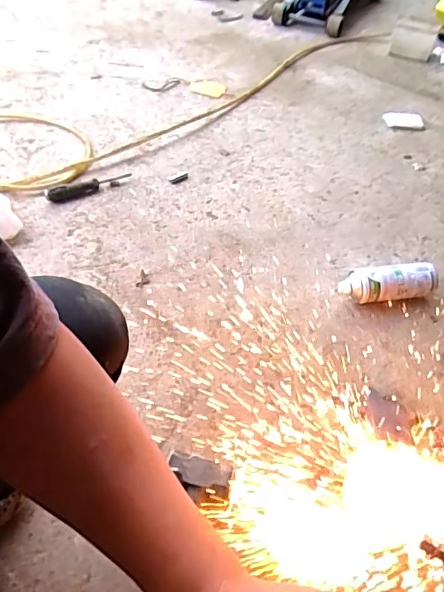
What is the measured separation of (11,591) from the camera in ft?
1.998

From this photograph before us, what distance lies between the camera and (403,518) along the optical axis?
2.069 ft

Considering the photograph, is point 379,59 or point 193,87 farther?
point 379,59

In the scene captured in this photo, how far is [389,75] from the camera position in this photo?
54.75 inches

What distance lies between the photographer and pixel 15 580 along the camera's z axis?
0.615 metres

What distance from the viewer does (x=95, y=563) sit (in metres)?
0.625

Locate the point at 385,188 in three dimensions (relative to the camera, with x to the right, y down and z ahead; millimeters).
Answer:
(389, -255, 1093)

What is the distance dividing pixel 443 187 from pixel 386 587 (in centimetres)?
85.9

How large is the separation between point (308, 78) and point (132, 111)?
54.0 centimetres

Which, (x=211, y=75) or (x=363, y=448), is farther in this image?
(x=211, y=75)

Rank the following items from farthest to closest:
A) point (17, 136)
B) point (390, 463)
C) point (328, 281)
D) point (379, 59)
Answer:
point (379, 59), point (17, 136), point (328, 281), point (390, 463)

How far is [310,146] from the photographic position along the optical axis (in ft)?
3.921

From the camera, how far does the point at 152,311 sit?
86.4 cm

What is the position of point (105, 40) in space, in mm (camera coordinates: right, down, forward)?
(-387, -847, 1539)

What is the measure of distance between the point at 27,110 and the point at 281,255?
0.829 m

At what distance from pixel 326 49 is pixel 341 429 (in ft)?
4.191

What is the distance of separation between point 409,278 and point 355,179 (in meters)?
0.358

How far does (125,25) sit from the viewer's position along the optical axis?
1577 mm

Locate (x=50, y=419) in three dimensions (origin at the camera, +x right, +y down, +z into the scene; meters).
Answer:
(-0.102, 0.073, 0.292)

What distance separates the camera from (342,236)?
998mm

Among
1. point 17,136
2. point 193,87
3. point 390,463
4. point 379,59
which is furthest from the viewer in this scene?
point 379,59

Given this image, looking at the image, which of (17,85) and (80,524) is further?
(17,85)

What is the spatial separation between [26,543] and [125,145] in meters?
0.879
